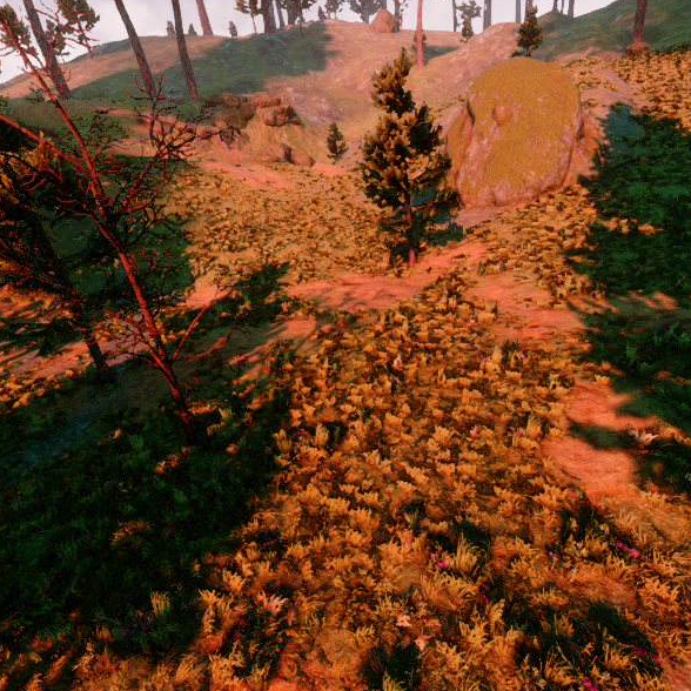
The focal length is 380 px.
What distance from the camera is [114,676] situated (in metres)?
3.59

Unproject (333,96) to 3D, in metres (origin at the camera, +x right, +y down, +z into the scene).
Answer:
(-1.51, -30.03, 46.00)

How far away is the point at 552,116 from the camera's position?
14.0 metres

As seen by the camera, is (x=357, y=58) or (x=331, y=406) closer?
(x=331, y=406)

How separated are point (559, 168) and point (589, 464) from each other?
41.4 feet

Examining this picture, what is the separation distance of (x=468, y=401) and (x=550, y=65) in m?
15.0

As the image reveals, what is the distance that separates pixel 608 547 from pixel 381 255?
12473 mm

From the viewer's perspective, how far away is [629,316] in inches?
310

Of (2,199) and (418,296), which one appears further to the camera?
(418,296)

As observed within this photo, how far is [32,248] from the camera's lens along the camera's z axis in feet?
21.4

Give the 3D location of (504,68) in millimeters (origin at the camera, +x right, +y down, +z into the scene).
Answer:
(6324, -10983, 15151)

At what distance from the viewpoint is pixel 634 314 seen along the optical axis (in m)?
7.90

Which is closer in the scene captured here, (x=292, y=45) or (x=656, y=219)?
(x=656, y=219)

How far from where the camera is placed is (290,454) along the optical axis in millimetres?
5954

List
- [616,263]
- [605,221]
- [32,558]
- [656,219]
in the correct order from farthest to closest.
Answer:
[605,221] → [656,219] → [616,263] → [32,558]

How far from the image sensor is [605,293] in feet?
29.1

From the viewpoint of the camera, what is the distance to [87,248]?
7.98 metres

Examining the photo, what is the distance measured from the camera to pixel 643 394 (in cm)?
597

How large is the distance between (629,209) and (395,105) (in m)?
7.68

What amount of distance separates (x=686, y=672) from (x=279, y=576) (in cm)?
398

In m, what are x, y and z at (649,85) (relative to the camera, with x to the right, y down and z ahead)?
(15.96, -13.66, 20.05)

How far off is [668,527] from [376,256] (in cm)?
1239

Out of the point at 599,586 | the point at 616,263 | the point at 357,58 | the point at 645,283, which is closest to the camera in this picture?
the point at 599,586
